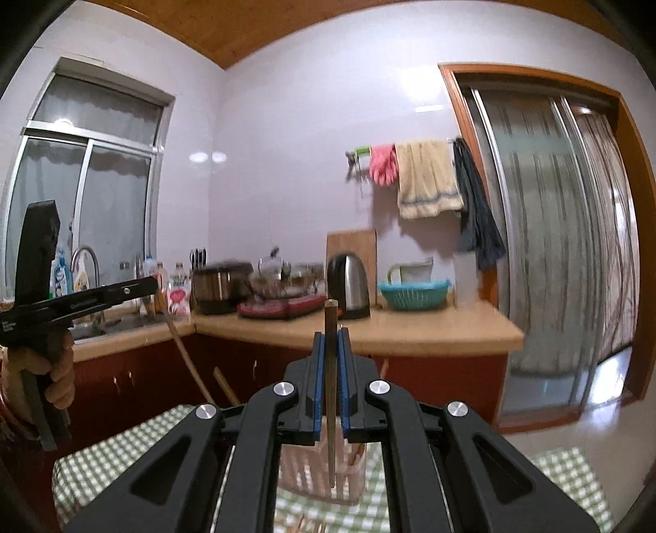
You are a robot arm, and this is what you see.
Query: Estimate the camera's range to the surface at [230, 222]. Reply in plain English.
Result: The camera is 157.1 centimetres from the surface at [230, 222].
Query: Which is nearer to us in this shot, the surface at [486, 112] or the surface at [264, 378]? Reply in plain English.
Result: The surface at [264, 378], it seems.
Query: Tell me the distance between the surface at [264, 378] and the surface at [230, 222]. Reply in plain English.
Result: About 114.4 centimetres.
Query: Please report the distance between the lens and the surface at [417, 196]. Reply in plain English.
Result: Approximately 102.1 centimetres.
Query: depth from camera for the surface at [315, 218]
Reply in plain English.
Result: Its depth is about 131.2 centimetres.
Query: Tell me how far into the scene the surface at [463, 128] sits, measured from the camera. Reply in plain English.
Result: It's 94.1 centimetres away.
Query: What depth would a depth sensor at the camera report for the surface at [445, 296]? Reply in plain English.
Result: 86.9 centimetres or so.
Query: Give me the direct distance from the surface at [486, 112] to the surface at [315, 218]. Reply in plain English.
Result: It comes to 118.0 centimetres.
